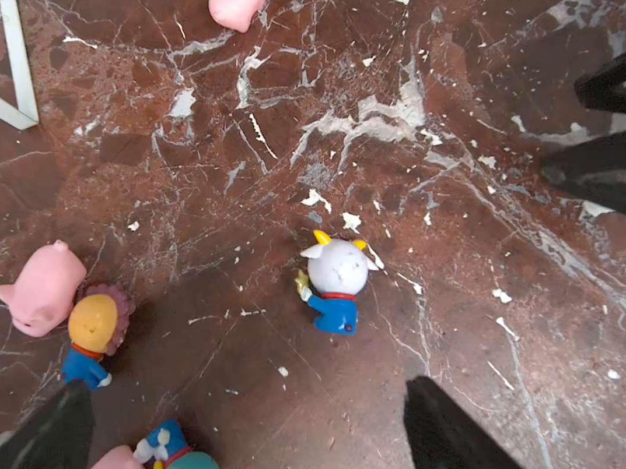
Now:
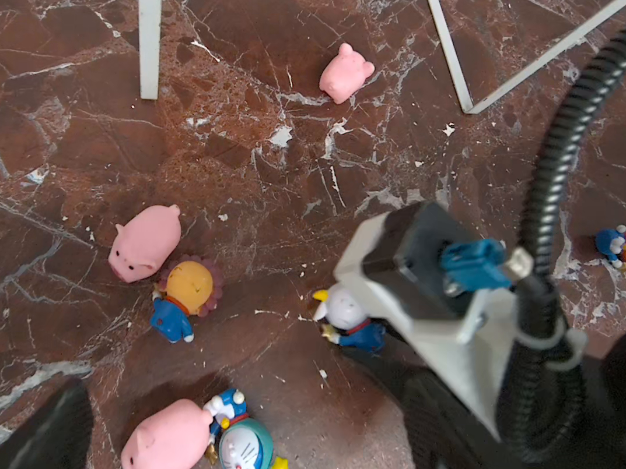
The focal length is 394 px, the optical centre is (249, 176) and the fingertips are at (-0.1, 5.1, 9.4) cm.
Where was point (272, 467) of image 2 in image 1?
out of view
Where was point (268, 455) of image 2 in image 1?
out of view
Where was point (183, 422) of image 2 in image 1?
out of view
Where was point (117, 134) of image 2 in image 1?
[9, 178]
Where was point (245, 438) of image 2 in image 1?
out of view
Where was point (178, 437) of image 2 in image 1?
out of view
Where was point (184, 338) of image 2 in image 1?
[100, 383]
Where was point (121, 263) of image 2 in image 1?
[18, 323]
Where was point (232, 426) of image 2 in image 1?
out of view
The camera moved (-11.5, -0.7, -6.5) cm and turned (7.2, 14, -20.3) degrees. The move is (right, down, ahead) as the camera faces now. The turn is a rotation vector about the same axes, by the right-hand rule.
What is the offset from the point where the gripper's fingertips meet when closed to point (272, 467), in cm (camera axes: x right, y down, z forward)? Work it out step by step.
Same point in image 1: out of view, so can't triangulate
Depth by eye ≈ 20.4 cm
Right of the camera ≈ 1.2 cm
Down from the camera ≈ 14.2 cm
From the fingertips = (right, down, depth) - fingertips = (1.2, 14.2, 20.4) - (-0.1, 5.1, 9.4) = (1.3, 9.1, 11.0) cm
Between the fingers? no
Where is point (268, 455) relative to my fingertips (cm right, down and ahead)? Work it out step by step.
Same point in image 1: out of view, so can't triangulate
Depth by eye ≈ 20.6 cm
Right of the camera ≈ 1.0 cm
Down from the camera ≈ 13.7 cm
From the fingertips = (right, down, depth) - fingertips = (1.0, 13.7, 20.6) - (-0.1, 5.1, 9.4) = (1.1, 8.6, 11.2) cm
Between the fingers? no
